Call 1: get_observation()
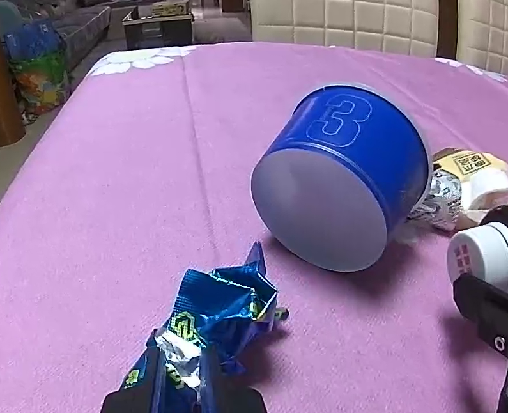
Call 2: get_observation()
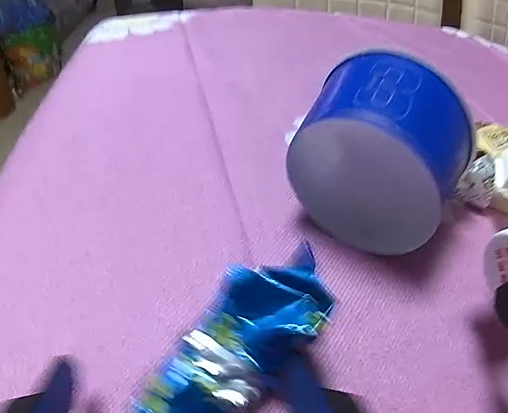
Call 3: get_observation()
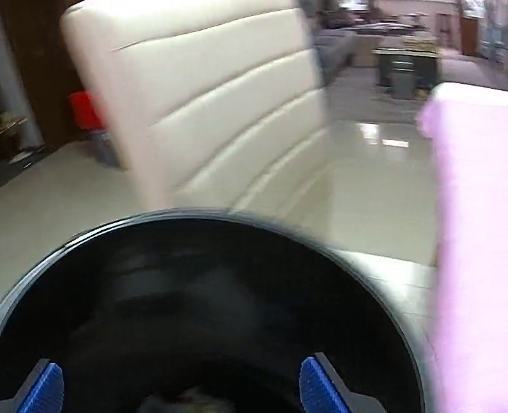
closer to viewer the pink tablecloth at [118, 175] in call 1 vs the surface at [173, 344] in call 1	the surface at [173, 344] in call 1
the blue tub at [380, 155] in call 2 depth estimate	143 mm
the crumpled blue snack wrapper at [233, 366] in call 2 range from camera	108 mm
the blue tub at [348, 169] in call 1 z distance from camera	154 mm
